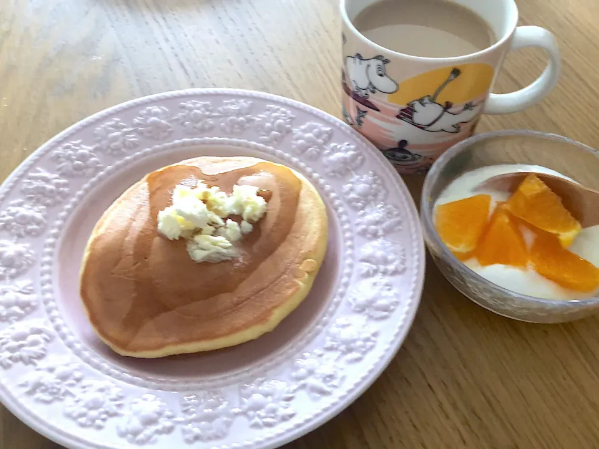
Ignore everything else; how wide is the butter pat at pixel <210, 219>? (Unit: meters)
0.052

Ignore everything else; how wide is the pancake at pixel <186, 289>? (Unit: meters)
0.120

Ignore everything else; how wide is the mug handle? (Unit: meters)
0.030

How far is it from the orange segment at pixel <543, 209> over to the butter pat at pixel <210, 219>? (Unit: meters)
0.165

